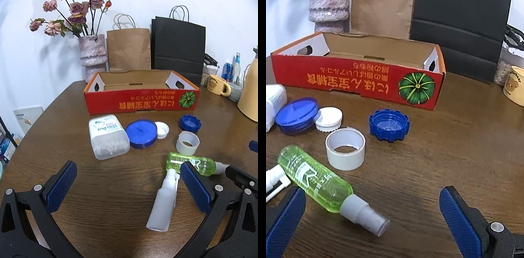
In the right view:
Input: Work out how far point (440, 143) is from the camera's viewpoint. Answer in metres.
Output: 0.265
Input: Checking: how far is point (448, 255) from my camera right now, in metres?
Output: 0.144
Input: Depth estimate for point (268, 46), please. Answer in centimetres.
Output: 72.0
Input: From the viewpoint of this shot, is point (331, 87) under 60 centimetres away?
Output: yes
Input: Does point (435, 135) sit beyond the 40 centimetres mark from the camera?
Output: no
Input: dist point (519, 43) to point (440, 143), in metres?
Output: 0.396
